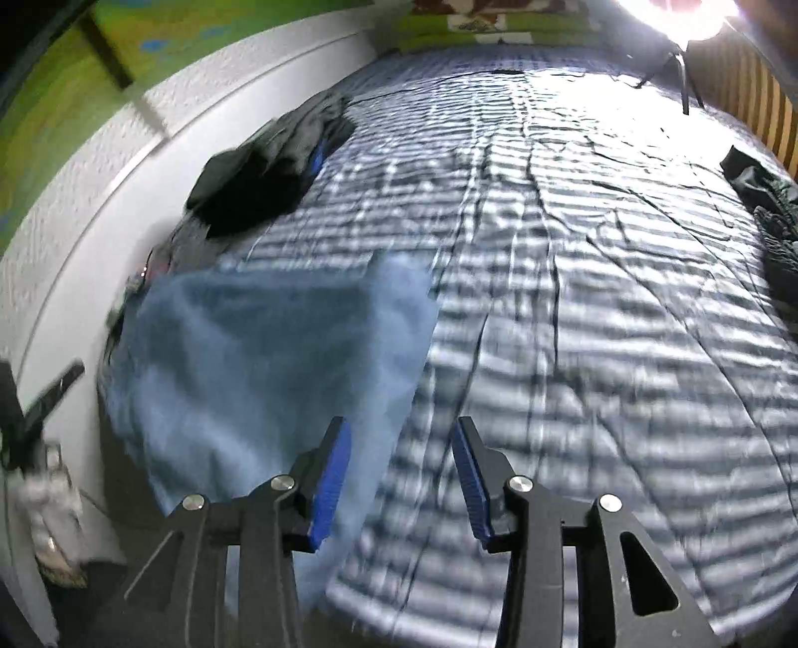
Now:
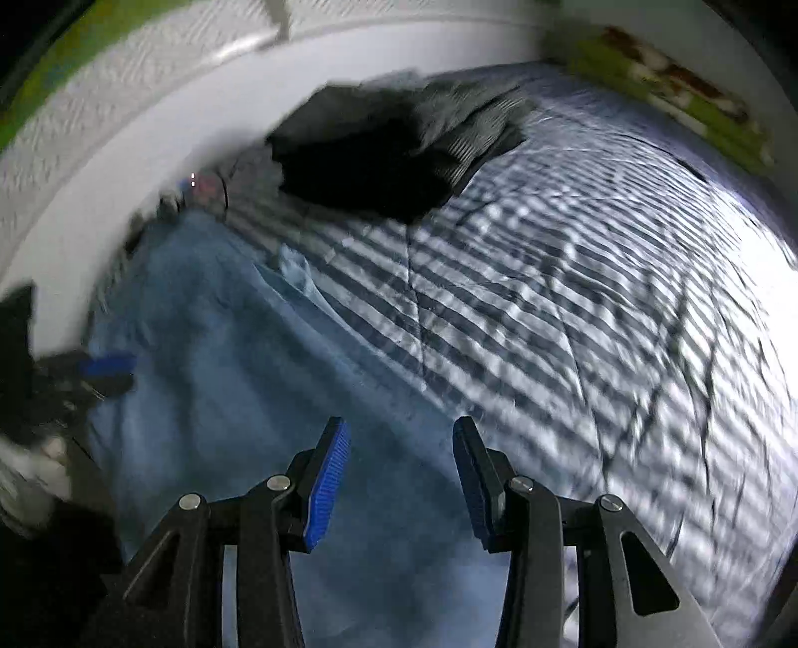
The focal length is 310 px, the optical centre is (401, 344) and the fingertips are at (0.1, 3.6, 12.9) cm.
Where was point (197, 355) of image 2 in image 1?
[186, 334]
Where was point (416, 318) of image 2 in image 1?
[305, 250]
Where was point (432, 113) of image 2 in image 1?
[268, 140]
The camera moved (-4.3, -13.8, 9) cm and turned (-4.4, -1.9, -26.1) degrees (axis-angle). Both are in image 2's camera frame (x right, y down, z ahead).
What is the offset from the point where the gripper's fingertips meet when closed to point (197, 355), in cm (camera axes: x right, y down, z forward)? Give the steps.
In image 1: (186, 334)
Lens distortion: too large to triangulate
Depth by eye ~ 18.6 cm
Right of the camera ~ -14.5 cm
Down from the camera ~ 0.8 cm
Offset = (right, down, depth) - fingertips = (-14.5, 0.8, 18.6) - (0.1, 3.6, 12.9) = (-14.6, -2.8, 5.7) cm
Would the fingertips close on that exact spot? no
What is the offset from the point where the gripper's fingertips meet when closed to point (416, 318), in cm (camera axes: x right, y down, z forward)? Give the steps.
In image 1: (305, 250)
Lens distortion: too large to triangulate
Depth by eye ~ 20.8 cm
Right of the camera = (x - centre x) * depth / focal length = (416 - 401) * 20.8 / 310 = 1.0 cm
Down from the camera = (y - centre y) * depth / focal length = (318 - 344) * 20.8 / 310 = -1.7 cm
Offset = (right, down, depth) - fingertips = (1.0, -1.7, 20.8) - (0.1, 3.6, 12.9) = (0.9, -5.3, 7.9) cm
Would the fingertips close on that exact spot? no
